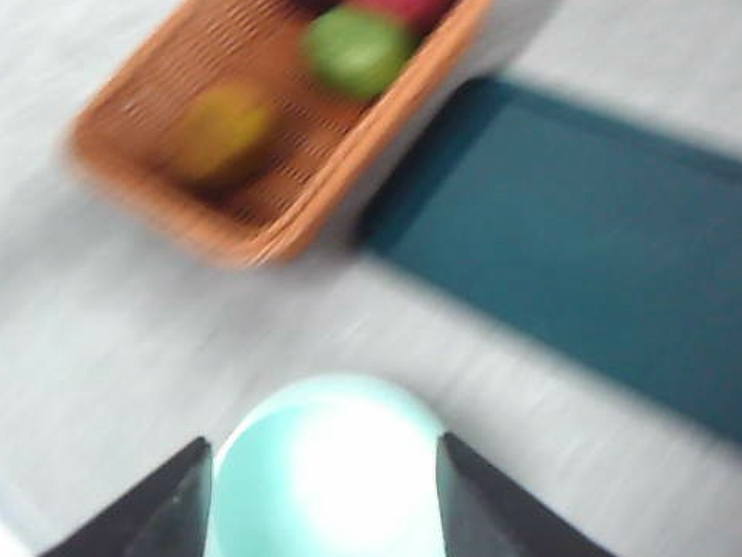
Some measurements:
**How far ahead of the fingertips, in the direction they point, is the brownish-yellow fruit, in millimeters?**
341 mm.

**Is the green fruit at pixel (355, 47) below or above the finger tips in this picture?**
Above.

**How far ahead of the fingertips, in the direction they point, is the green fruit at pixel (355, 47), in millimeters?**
357 mm.

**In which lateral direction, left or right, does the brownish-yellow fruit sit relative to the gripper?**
Left.

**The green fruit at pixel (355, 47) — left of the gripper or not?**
No.

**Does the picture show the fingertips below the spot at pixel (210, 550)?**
No.

